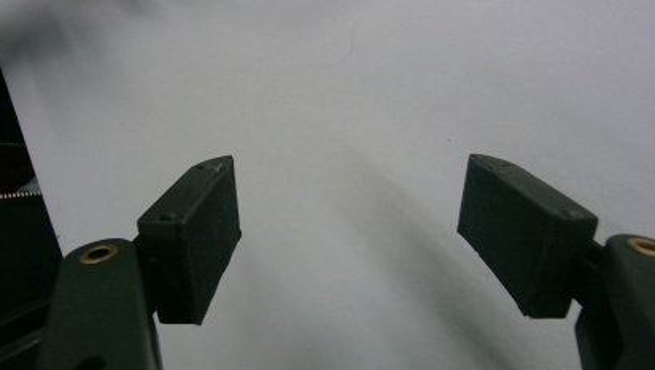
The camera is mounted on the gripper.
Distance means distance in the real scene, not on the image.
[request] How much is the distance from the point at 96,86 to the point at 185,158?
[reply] roughly 129 millimeters
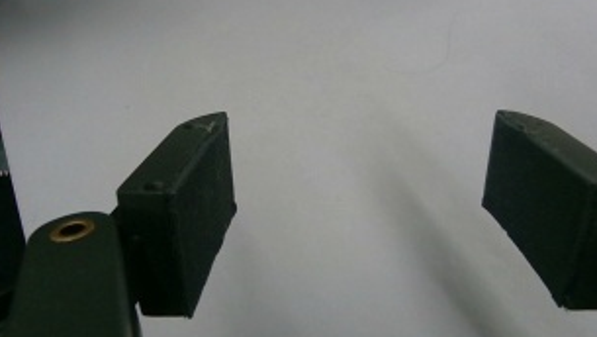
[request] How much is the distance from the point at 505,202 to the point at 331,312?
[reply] roughly 78 millimeters
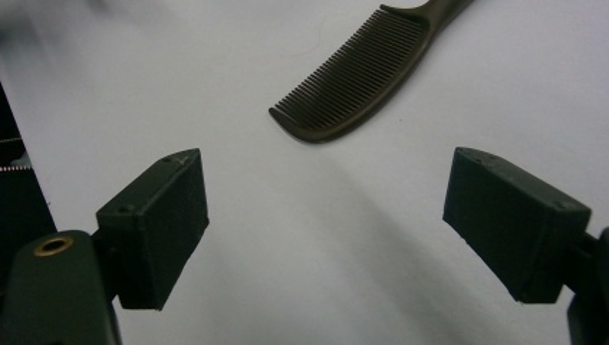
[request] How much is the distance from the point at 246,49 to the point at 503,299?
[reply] roughly 211 millimeters
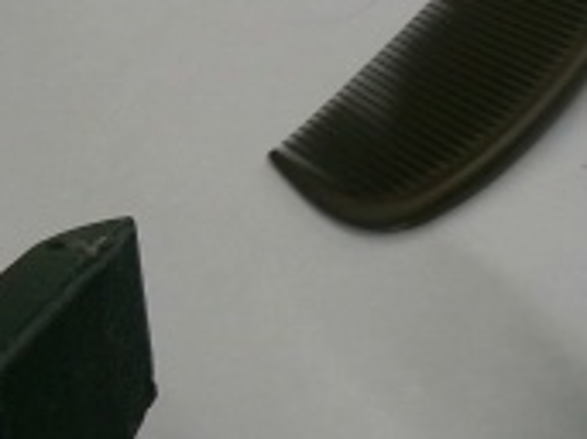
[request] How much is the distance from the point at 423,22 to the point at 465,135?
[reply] roughly 42 millimeters
